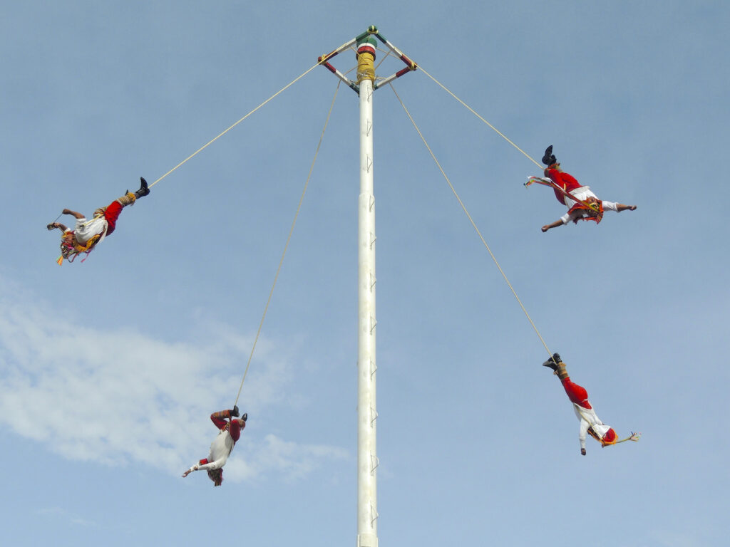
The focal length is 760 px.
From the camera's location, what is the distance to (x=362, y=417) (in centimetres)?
1623

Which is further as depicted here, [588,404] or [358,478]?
[588,404]

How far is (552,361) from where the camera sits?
19.4 m

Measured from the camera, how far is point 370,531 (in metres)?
15.1

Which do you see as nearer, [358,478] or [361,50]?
[358,478]

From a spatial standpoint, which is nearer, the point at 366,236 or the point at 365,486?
the point at 365,486

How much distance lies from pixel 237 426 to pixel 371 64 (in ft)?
34.0

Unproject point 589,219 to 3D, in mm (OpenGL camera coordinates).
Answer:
(5777, 1401, -19547)

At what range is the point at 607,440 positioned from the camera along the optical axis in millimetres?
18062

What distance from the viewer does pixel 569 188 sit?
20.0 meters

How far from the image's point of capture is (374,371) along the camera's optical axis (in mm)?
16781

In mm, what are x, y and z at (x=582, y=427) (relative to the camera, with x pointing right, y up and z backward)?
(5245, -3717, -18328)

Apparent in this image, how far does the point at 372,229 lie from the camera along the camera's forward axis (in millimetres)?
18562

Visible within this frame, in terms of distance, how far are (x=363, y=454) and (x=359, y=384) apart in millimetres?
1545

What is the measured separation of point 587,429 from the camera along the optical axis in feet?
60.1

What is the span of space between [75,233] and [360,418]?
787cm

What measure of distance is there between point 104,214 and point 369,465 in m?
8.81

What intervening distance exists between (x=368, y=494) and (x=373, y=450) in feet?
3.06

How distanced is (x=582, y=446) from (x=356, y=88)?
1108 cm

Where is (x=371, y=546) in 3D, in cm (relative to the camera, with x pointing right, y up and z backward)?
(13, -537, -1495)

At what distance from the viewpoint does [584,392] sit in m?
18.7
